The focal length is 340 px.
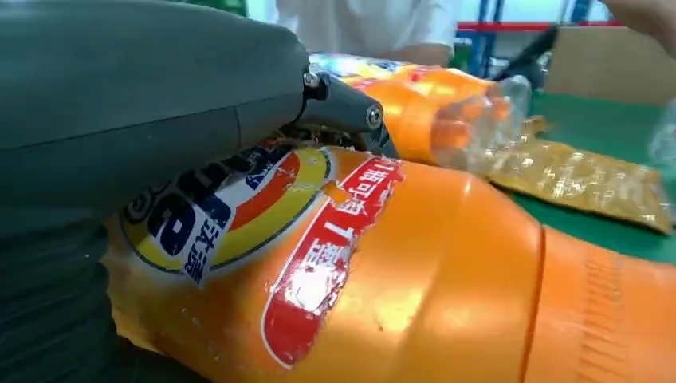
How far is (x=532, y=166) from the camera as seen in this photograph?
319 mm

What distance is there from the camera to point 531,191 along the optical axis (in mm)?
295

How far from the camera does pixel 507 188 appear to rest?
306 mm

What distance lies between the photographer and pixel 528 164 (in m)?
0.321
